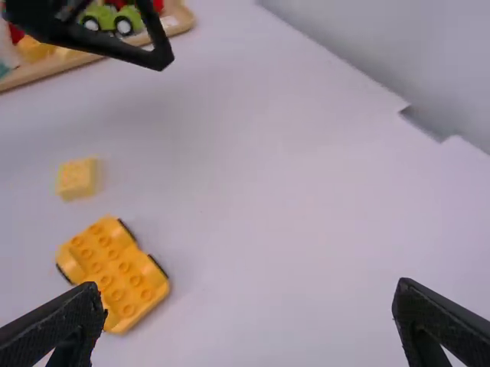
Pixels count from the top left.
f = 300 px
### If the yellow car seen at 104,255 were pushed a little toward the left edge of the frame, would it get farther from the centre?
yes

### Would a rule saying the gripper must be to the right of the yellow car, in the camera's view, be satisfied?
yes

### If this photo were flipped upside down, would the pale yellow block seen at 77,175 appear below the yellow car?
yes

